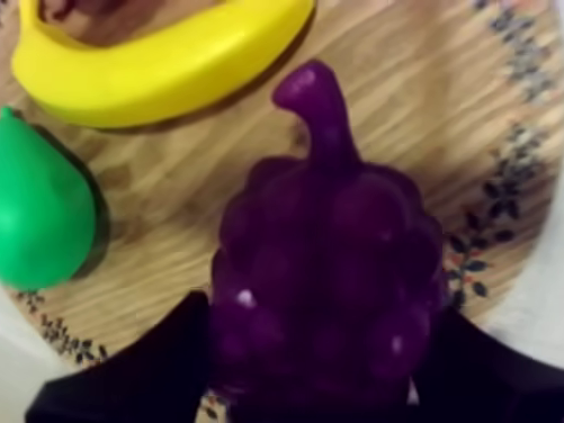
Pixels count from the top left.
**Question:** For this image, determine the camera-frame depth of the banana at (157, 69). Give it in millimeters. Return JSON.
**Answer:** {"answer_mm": 150}

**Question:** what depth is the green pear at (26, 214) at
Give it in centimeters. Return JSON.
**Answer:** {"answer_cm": 15.8}

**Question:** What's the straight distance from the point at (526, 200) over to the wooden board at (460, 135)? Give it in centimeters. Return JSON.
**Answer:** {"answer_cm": 3.8}

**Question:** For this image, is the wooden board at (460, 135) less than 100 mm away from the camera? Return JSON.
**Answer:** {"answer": false}

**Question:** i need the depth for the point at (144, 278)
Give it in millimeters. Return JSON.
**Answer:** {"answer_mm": 212}

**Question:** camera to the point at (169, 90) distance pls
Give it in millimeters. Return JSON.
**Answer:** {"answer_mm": 154}

